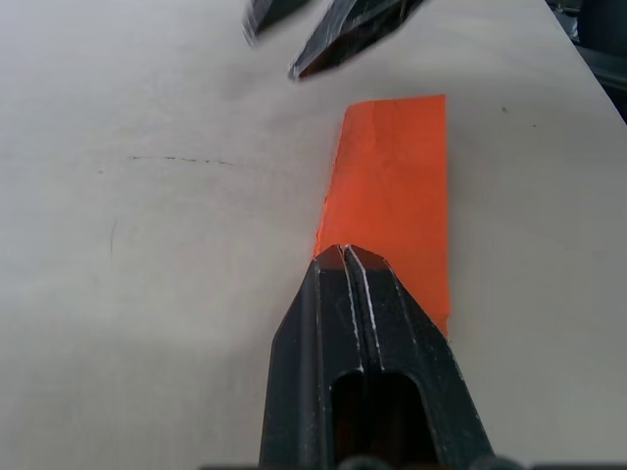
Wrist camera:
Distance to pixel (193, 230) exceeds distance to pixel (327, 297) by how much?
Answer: 1.9 inches
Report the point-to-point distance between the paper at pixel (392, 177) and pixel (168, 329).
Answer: 3.1 inches
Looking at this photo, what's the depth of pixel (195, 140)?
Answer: 5.6 inches
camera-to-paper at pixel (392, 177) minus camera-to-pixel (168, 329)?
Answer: 1.0 inches
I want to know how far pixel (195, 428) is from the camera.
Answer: 3.3 inches
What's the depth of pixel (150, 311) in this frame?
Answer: 3.9 inches
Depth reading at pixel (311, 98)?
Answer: 6.4 inches
